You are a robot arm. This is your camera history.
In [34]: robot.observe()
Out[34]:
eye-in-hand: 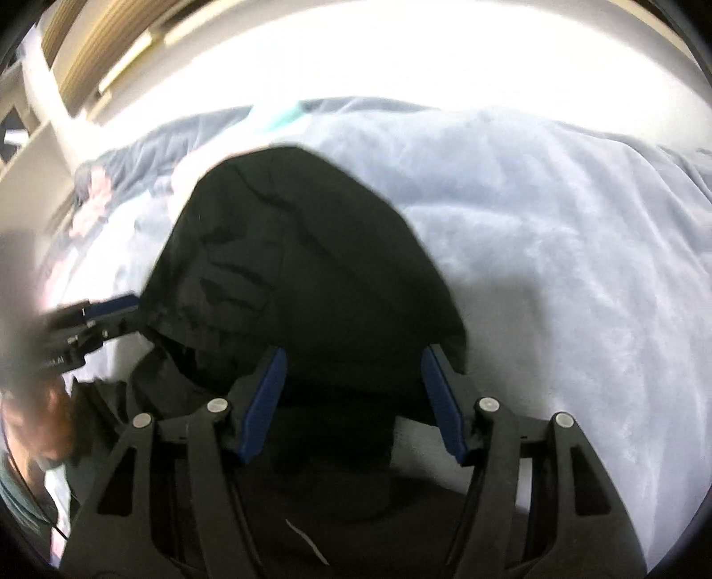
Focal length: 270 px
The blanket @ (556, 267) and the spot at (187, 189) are 0.43 metres apart.
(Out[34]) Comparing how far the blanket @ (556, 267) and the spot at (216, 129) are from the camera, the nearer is the blanket @ (556, 267).
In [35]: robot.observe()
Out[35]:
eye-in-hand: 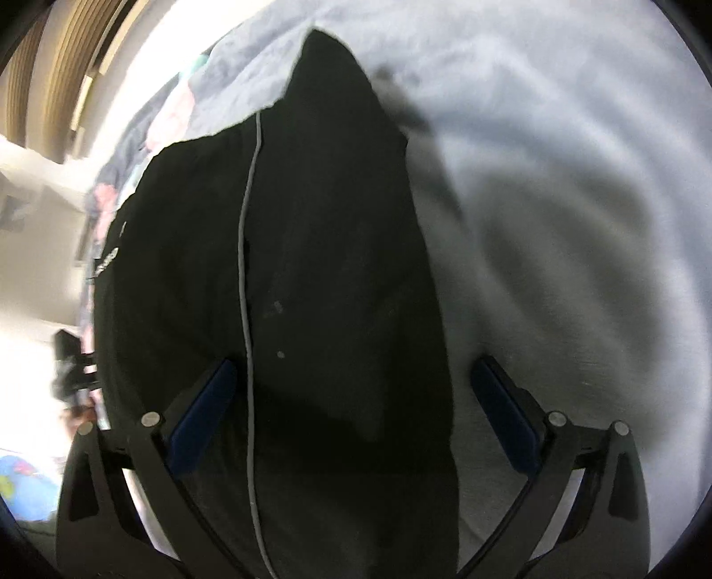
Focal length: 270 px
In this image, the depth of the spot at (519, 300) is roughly 0.09 metres.
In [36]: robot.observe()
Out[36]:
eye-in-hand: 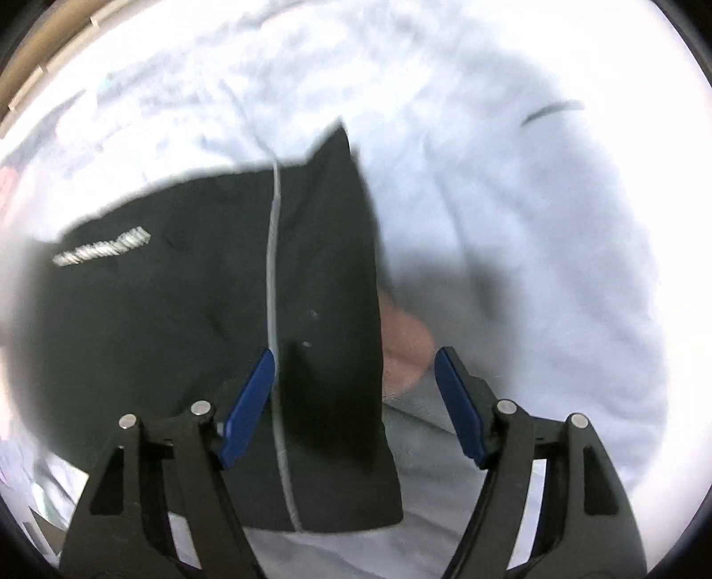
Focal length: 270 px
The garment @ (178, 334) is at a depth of 0.17 metres.
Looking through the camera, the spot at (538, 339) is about 0.16 metres away.
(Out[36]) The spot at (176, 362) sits 0.16 metres from the camera.
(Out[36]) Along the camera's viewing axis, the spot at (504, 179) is 0.18 metres out.
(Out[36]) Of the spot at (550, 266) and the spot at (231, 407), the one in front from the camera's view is the spot at (231, 407).
